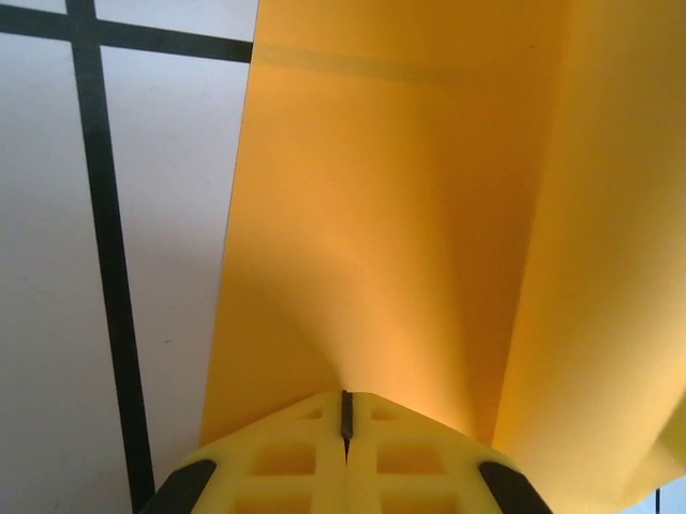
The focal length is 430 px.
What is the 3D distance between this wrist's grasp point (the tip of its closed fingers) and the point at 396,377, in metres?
0.015

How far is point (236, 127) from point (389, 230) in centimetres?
4.0

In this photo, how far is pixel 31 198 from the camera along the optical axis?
0.063 meters

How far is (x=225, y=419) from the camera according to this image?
0.268 feet

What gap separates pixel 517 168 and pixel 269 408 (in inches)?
3.53

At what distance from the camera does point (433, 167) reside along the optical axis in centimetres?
10.2

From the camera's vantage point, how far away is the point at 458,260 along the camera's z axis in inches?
4.27

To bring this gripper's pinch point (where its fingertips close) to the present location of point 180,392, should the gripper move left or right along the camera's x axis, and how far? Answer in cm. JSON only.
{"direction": "left", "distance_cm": 3.1}

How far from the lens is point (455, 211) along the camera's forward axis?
10.6 centimetres

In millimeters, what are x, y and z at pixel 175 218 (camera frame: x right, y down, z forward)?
(-29, -7, 74)

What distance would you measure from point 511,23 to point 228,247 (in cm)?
9.5

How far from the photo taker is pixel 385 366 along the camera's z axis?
9.9cm

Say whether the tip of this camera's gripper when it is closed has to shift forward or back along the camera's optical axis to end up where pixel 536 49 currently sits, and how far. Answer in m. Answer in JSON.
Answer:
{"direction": "forward", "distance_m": 0.022}

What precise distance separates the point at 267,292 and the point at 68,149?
4.1 centimetres

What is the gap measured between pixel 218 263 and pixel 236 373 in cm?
2.2

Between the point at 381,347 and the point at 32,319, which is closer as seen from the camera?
the point at 32,319

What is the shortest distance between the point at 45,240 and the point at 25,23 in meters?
0.032

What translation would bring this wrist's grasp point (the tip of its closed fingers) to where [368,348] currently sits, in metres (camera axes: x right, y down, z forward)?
(0.005, -0.014, 0.003)

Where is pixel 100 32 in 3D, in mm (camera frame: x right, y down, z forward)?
(-38, -36, 66)

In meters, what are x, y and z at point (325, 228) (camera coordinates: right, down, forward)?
(-0.003, -0.006, 0.089)

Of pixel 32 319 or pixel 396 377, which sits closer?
pixel 32 319

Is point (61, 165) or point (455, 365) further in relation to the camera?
point (455, 365)

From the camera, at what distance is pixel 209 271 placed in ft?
0.256

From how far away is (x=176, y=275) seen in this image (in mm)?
75

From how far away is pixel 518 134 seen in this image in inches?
4.57
